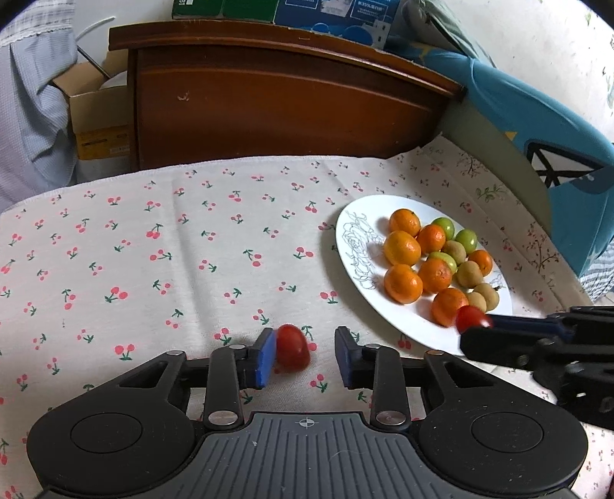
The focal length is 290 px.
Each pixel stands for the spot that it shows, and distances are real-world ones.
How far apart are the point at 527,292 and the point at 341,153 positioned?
0.33 meters

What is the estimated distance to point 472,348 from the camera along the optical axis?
0.12 meters

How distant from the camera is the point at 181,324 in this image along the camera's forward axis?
172mm

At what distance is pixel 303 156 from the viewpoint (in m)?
0.39

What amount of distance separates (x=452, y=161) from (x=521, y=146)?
0.380 feet

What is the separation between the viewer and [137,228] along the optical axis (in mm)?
213

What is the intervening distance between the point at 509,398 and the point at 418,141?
1.483 ft

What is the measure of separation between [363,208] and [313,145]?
0.497ft

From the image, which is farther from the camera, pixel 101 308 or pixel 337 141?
pixel 337 141

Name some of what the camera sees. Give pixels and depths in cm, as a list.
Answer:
- dark wooden headboard (276, 111): 32.7 cm
- cherry-print cloth (184, 246): 21.4 cm
- white plate (353, 238): 25.4 cm
- red tomato (292, 352): 16.6 cm

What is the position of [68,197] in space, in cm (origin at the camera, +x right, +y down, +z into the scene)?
(-24.3, -6.9, 21.0)

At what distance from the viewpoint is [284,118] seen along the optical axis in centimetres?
33.8

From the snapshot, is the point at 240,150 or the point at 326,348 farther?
the point at 240,150

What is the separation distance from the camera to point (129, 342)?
0.15m

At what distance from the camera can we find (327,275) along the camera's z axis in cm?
23.3

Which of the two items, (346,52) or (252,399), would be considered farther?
(346,52)

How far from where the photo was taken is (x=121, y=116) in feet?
1.16

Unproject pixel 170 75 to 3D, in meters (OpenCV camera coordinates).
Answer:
(-0.157, -0.216, 0.247)
